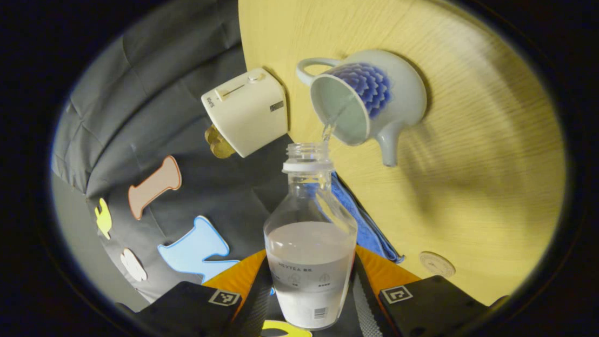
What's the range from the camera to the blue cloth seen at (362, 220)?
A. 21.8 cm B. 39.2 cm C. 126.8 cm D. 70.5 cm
B. 39.2 cm
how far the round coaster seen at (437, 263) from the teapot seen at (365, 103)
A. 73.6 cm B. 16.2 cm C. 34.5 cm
C. 34.5 cm
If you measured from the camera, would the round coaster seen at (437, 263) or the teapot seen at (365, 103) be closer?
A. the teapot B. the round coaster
A. the teapot
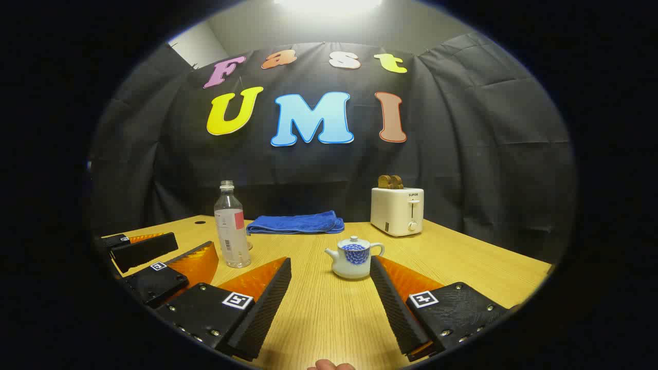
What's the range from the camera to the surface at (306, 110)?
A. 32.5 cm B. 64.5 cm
B. 64.5 cm
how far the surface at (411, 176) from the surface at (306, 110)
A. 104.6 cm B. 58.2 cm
B. 58.2 cm
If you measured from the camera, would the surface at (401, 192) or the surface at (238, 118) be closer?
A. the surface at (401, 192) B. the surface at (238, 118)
A. the surface at (401, 192)
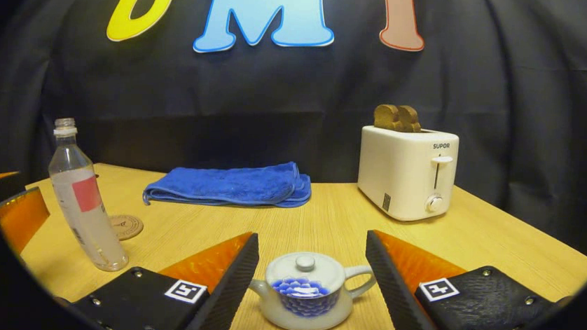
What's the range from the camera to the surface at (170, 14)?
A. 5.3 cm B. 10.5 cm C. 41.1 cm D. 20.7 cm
C. 41.1 cm
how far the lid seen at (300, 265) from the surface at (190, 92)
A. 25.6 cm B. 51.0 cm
B. 51.0 cm
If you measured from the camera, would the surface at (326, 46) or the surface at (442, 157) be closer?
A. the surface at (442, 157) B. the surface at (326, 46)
A. the surface at (442, 157)
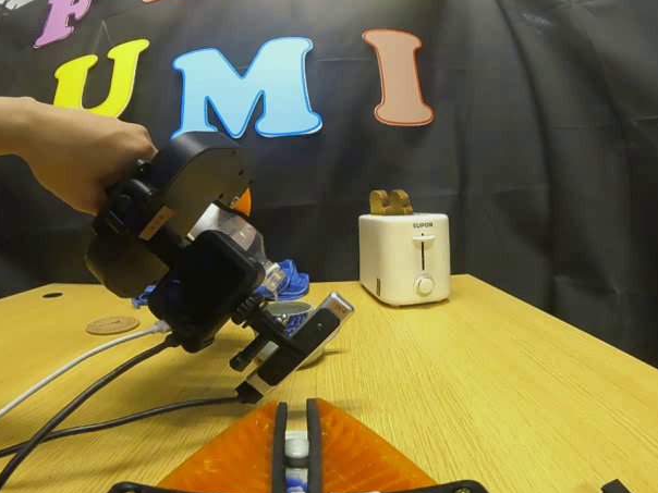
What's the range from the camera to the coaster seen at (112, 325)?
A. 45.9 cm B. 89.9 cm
A. 45.9 cm
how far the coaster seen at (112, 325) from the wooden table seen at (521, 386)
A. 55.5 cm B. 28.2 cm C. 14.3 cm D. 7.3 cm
A. 55.5 cm
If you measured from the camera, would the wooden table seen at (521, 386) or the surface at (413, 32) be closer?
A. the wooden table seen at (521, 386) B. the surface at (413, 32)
A. the wooden table seen at (521, 386)
